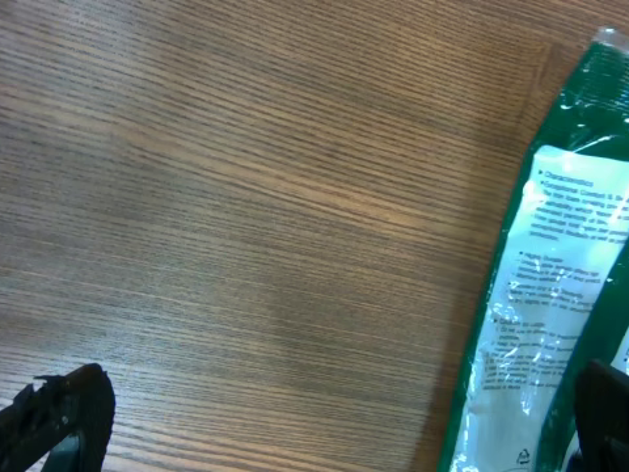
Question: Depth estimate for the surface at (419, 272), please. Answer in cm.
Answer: 20 centimeters

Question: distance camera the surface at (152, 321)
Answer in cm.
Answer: 20 centimeters

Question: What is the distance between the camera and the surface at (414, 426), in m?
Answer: 0.21 meters

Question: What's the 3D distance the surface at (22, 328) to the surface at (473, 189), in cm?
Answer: 21 centimeters

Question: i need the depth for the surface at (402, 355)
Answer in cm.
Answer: 20 centimeters

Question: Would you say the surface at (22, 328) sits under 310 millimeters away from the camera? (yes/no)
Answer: yes

